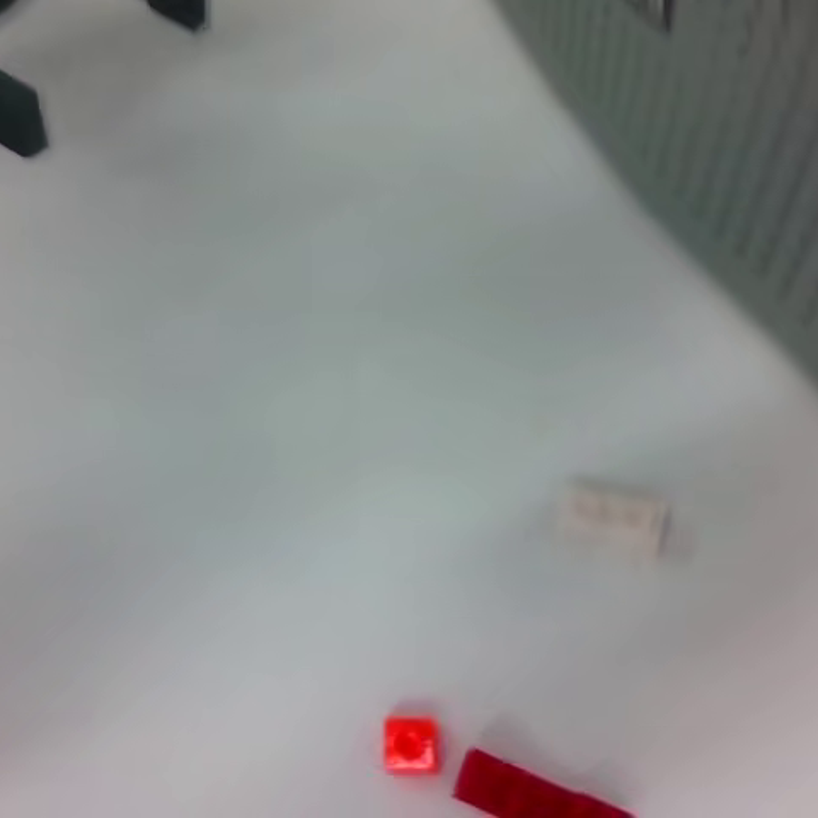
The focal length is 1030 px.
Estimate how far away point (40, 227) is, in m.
0.460
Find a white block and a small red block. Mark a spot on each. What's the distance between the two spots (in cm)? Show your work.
White block: pixel (610, 515), depth ~ 34.8 cm
Small red block: pixel (409, 743), depth ~ 32.8 cm
Difference across the image ~ 9.9 cm
Depth difference = 34.8 - 32.8 = 2.0 cm
Total distance = sqrt(difference across the image**2 + depth difference**2) = sqrt(9.9**2 + 2.0**2) = 10.1 cm
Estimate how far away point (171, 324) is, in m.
0.423
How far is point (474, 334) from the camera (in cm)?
39.3
